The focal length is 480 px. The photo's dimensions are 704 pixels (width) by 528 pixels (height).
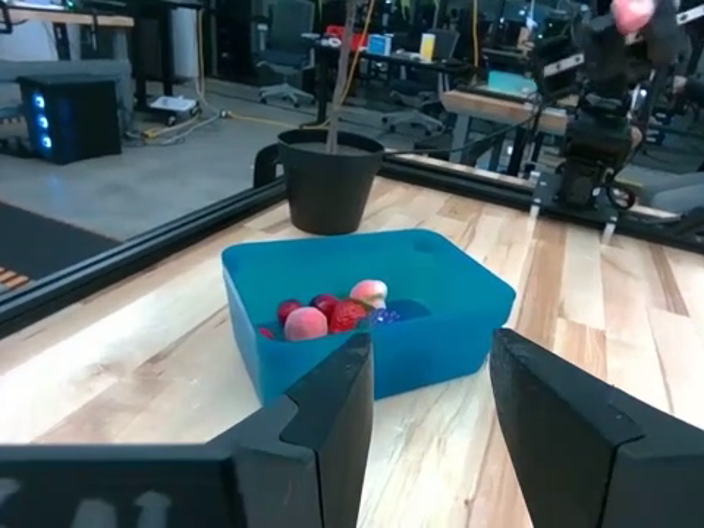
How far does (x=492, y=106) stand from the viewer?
79.20 inches

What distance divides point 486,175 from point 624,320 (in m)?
0.424

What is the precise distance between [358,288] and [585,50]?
34.6 centimetres

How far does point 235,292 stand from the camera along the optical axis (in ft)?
1.000

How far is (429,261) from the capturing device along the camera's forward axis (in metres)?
0.423

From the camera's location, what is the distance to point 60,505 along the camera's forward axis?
3.8cm

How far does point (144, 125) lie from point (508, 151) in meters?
2.911

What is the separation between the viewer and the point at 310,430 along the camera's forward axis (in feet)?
0.206

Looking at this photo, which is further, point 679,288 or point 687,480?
point 679,288

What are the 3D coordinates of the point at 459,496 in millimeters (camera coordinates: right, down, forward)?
(61, 130, 260)

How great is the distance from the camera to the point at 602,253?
23.92 inches

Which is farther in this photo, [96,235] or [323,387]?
[96,235]

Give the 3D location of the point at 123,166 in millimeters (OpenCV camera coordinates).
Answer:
(-1523, -654, 3296)

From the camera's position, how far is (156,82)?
15.086 ft

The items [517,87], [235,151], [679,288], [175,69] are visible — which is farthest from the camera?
[175,69]

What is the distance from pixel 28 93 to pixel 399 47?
2.947 meters

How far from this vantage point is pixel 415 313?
1.380ft
